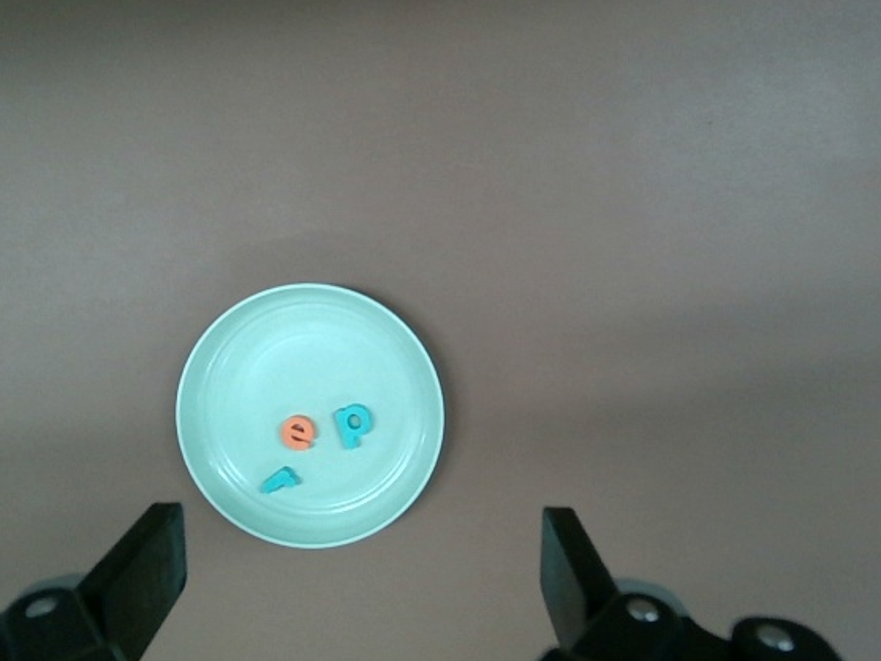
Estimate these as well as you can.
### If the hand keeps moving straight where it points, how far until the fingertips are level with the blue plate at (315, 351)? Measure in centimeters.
Along the gripper's pointing direction, the blue plate at (315, 351) lies ahead of the fingertips by 30.6 centimeters.

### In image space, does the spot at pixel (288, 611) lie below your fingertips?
Yes.

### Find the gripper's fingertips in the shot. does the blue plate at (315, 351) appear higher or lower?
In the shot, the blue plate at (315, 351) appears higher than the gripper's fingertips.

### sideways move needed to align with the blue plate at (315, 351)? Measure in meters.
The side offset from the fingertips to the blue plate at (315, 351) works out to 0.058 meters left.

